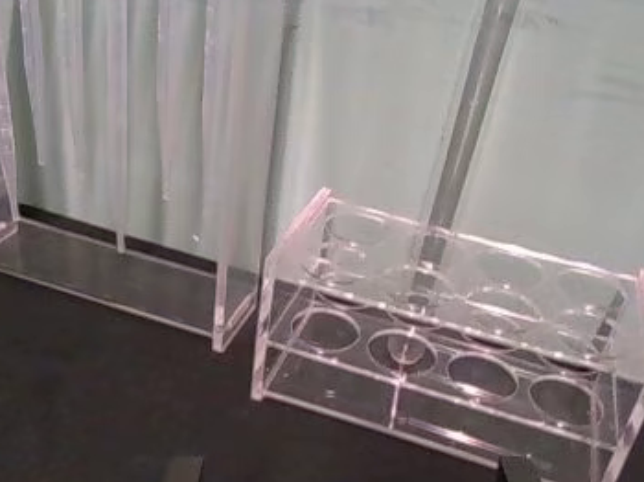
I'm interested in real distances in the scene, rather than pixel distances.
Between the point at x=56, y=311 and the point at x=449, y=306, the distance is 19.2 cm.
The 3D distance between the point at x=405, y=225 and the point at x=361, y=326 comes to 5.4 cm.
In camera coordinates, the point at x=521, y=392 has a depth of 32.9 cm.
